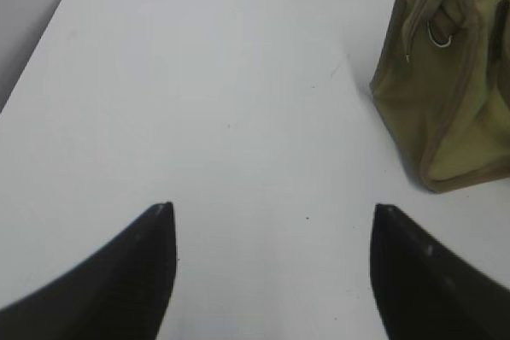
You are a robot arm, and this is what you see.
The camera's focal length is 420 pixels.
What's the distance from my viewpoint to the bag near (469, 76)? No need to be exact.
~0.33 m

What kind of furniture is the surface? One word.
Table

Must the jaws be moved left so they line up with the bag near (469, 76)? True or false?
False

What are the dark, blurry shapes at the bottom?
The gripper's fingers

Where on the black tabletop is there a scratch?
The tabletop isn't black; it's white.

